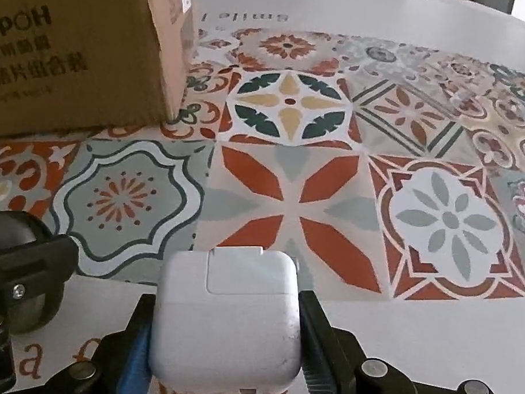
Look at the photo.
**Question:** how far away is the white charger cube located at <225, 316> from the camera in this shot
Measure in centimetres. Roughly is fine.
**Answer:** Roughly 10 centimetres from the viewpoint.

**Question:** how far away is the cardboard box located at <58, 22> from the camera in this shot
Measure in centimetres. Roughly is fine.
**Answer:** Roughly 16 centimetres from the viewpoint.

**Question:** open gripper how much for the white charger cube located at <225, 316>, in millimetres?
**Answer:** That'd be about 42 millimetres.

